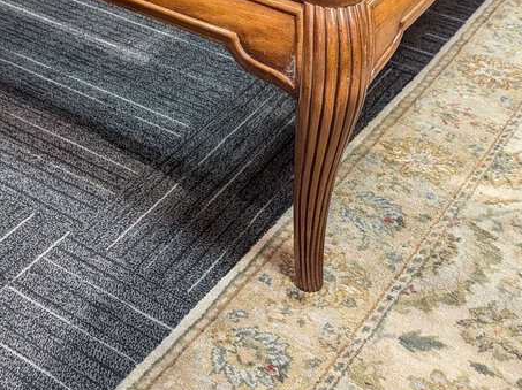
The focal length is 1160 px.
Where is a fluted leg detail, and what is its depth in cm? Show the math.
Position in the image: (325, 120)
Endpoints: (302, 289), (339, 8)
Span in pixels = sqrt((339 - 302)**2 + (289 - 8)**2) = 283 px
Real span ~ 39.1 cm
Distance from the camera = focal length * real span / span in pixels = 1160 * 39.1 / 283 = 160.3 cm
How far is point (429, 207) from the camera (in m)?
2.022
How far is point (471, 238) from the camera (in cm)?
196.2
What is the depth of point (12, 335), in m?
1.775
